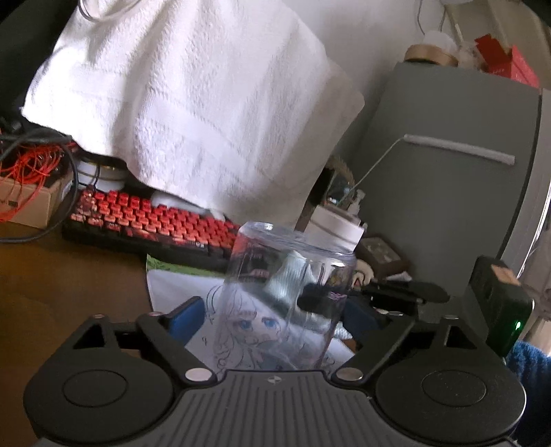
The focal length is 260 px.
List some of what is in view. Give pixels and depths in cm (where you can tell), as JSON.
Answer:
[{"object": "keyboard", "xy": [152, 220], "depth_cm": 31.6}, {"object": "towel", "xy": [193, 103], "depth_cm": 33.1}, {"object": "clear measuring container", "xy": [289, 296]}, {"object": "printed mat", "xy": [172, 292], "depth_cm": 24.4}]

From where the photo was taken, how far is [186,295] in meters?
0.254

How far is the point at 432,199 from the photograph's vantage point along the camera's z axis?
19.49 inches

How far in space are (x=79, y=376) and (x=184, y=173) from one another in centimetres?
37.2

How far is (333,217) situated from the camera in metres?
0.396

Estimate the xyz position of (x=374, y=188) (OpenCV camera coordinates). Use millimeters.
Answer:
(258, -132, 618)

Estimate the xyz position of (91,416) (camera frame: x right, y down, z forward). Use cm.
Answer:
(-4.1, 4.0, 3.6)

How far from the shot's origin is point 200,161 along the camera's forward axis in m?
0.392

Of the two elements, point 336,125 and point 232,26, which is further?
point 336,125

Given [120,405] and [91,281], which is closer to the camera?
[120,405]

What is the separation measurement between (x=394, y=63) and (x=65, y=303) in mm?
1035

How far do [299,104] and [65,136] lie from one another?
0.399m

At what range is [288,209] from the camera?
1.878 ft

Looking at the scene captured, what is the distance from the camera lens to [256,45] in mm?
340

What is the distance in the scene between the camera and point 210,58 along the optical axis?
0.306 metres

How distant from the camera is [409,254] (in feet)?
1.714

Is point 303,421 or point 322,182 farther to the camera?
point 322,182

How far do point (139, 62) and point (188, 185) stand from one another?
217 mm
